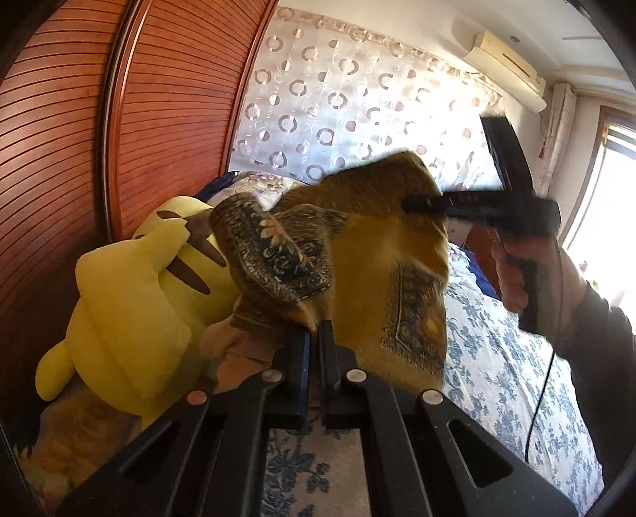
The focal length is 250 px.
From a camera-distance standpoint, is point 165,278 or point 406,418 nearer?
point 406,418

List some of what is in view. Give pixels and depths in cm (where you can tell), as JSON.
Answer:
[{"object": "yellow plush toy", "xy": [127, 302], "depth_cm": 20.5}, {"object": "reddish slatted wooden wardrobe", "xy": [80, 139]}, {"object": "white ring-patterned curtain", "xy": [338, 107]}, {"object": "blue-flowered white bedsheet", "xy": [497, 382], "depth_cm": 19.0}]

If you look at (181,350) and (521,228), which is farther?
(181,350)

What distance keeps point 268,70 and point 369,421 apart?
2.120m

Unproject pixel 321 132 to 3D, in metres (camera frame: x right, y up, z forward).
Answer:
(0.045, 1.033, 1.713)

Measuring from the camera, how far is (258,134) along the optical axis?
1744 millimetres

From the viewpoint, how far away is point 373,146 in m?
1.751

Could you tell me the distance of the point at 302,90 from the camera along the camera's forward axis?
1531 millimetres

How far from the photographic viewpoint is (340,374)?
85mm

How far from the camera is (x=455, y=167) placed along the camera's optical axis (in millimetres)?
1715

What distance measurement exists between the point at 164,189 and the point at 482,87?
2.362m

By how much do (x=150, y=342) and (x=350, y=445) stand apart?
0.214 meters

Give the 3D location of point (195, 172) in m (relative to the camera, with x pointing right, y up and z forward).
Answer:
(-0.446, 0.340, 0.782)

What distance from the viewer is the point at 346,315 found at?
0.487 ft

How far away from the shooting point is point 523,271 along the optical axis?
16.6 cm

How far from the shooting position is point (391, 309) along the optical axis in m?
0.155

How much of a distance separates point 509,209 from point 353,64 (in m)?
1.921

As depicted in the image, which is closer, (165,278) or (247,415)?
(247,415)
